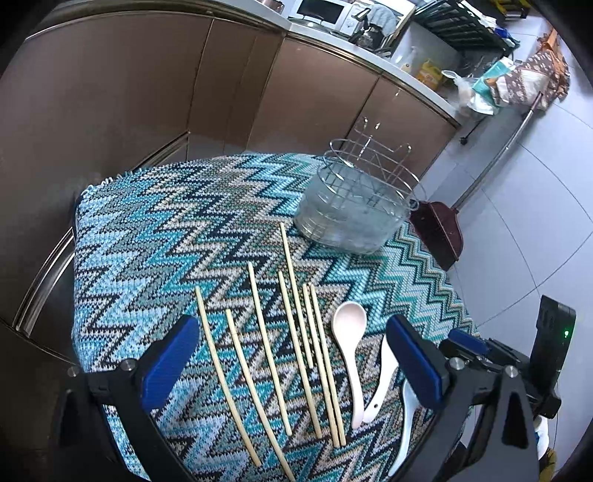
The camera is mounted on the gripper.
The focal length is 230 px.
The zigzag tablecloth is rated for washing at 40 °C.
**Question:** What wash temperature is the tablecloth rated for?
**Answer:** The tablecloth is rated for washing at 40 °C.

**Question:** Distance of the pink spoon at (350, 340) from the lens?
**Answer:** 9.6 inches

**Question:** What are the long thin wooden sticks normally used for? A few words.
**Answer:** Picking up food

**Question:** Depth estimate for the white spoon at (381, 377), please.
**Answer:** 8.8 inches

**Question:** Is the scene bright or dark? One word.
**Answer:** Bright

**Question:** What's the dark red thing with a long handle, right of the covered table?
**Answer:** It's a long-handled dustpan.

